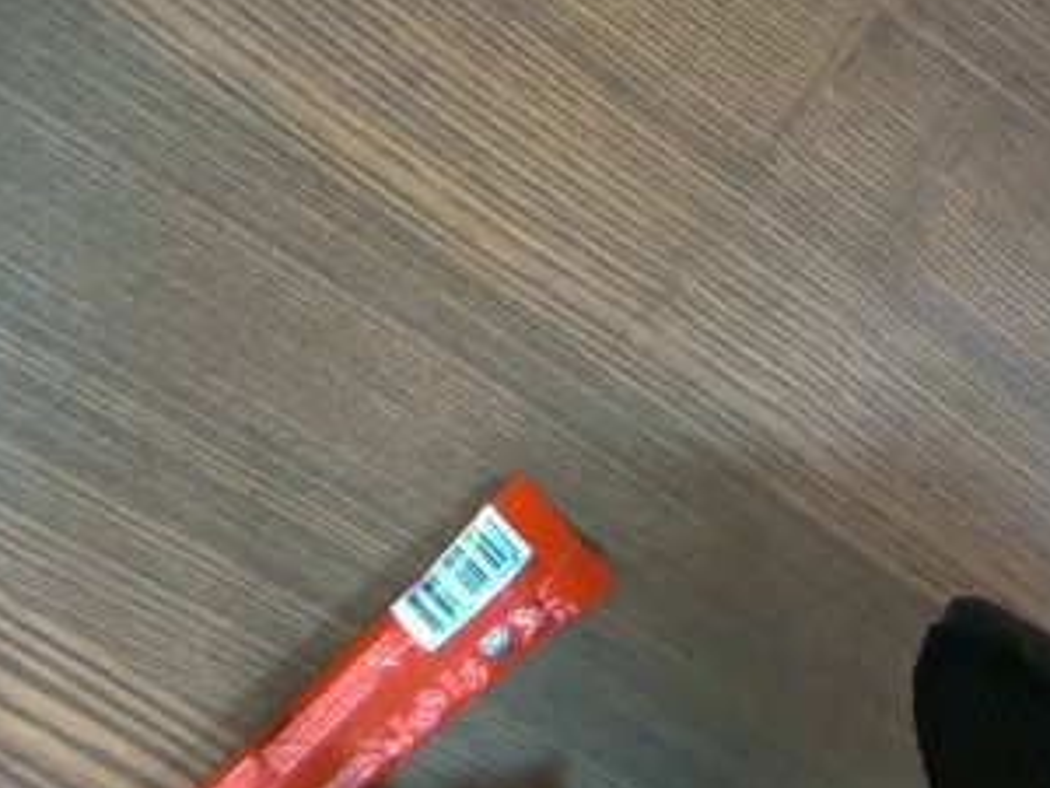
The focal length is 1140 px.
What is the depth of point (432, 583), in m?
0.257
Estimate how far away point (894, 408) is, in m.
0.269
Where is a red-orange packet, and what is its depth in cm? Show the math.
Location: (516, 576)
Edges: (312, 683), (392, 766)
Apparent size = √((392 - 312)² + (766 - 683)²) = 115 px
Real size ≈ 2.7 cm
Distance from the camera = focal length × real size / apparent size = 1140 × 2.7 / 115 = 26.8 cm
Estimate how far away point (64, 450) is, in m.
0.248
